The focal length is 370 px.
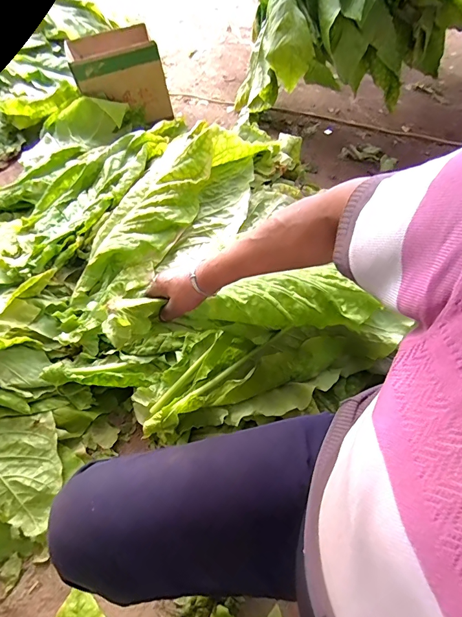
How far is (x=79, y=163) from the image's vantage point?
43.89 inches

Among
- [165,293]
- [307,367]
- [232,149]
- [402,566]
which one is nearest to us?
[402,566]

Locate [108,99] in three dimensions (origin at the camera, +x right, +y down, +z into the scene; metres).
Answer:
(-0.458, -0.779, 1.365)

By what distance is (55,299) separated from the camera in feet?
3.022

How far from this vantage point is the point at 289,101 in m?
1.622

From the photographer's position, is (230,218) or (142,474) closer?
(142,474)

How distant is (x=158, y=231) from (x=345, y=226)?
659 mm

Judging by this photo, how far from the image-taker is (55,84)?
1.510 meters

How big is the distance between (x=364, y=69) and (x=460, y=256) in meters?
1.281

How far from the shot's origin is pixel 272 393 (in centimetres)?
71.9

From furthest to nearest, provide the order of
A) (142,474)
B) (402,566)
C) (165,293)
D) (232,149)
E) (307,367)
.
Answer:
(232,149)
(307,367)
(165,293)
(142,474)
(402,566)

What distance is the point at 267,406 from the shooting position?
2.324ft

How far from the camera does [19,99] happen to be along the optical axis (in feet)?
4.951

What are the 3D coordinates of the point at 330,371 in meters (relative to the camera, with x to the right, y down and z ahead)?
(0.201, 0.127, 0.734)

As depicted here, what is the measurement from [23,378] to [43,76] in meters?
1.377

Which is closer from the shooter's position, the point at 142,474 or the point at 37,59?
the point at 142,474

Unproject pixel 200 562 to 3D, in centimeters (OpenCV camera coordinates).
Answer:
(-3.1, 26.5, 38.1)

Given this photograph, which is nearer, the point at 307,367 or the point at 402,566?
the point at 402,566

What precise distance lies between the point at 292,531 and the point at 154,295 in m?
0.338

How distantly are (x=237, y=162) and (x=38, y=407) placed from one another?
0.792m

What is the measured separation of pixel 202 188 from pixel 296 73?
45.6 cm

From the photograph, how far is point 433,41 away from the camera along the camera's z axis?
3.669 feet

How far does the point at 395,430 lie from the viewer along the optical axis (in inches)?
8.81
